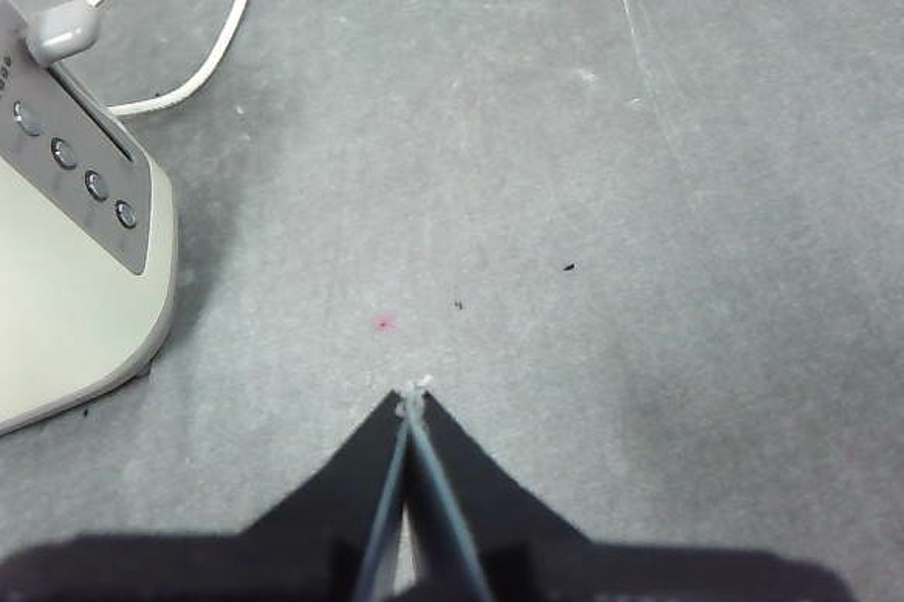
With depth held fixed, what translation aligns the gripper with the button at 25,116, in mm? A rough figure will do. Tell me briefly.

154 millimetres to the left and 29 millimetres up should do it.

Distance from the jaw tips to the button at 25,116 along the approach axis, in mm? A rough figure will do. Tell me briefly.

Approx. 162 millimetres.

